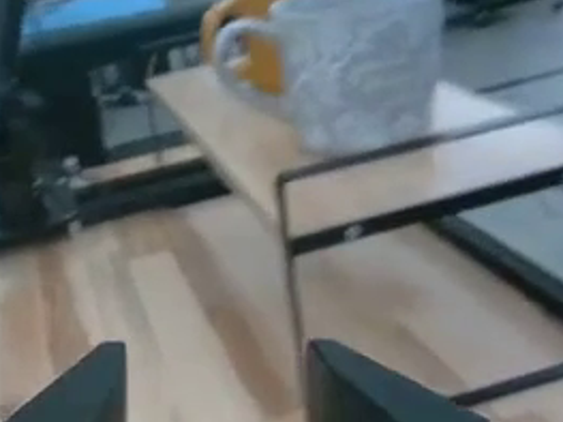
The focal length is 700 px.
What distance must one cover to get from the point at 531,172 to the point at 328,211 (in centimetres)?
11.4

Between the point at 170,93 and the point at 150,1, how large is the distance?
2.151 feet

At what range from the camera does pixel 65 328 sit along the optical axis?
0.571 meters

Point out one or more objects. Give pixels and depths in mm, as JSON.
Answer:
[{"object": "shelf", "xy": [407, 163], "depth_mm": 430}]

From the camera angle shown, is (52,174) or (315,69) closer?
(315,69)

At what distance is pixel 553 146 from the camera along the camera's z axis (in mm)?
436

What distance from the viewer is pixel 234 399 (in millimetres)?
476

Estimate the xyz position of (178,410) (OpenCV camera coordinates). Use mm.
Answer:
(-71, 138, 469)

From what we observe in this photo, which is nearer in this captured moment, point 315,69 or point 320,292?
point 315,69

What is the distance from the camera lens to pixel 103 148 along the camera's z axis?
109.7cm

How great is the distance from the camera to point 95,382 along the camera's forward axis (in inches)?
3.32

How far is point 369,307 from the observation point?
0.564 m

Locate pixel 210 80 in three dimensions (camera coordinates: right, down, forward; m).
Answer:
(-0.069, -0.123, 0.660)

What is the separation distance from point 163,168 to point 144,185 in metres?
0.048

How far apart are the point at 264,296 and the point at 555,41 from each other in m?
3.985

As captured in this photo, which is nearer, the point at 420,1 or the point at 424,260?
the point at 420,1

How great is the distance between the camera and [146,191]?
78.8cm

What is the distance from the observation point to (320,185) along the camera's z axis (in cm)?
41.2
